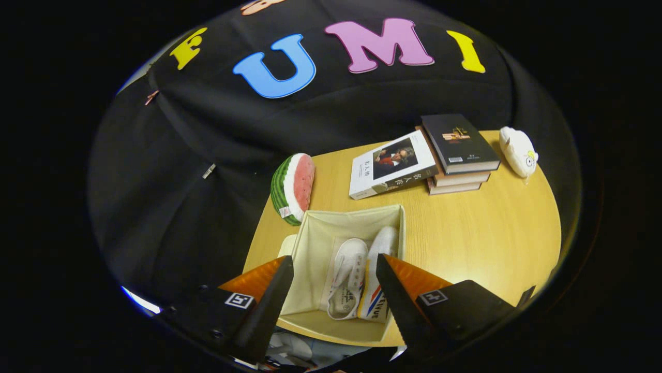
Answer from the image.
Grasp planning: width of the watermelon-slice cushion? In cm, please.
roughly 15 centimeters
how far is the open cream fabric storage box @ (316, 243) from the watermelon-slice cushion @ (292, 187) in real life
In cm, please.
roughly 23 centimeters
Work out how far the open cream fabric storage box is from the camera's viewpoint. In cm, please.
roughly 39 centimeters
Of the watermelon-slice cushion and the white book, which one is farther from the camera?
the watermelon-slice cushion
